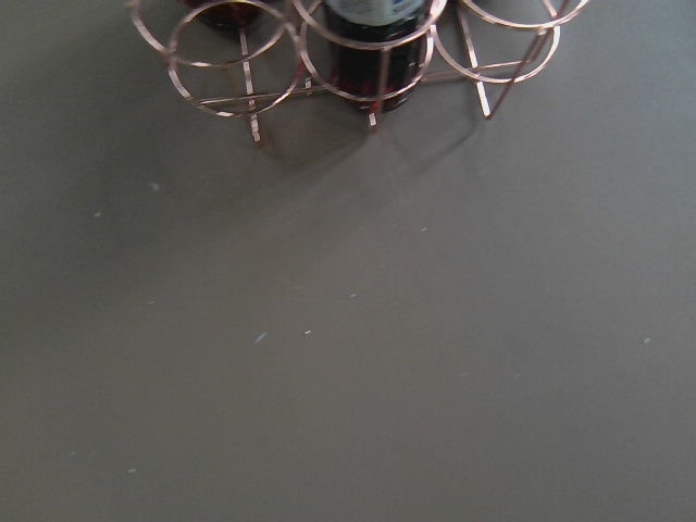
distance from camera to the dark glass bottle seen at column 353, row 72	34.0 cm
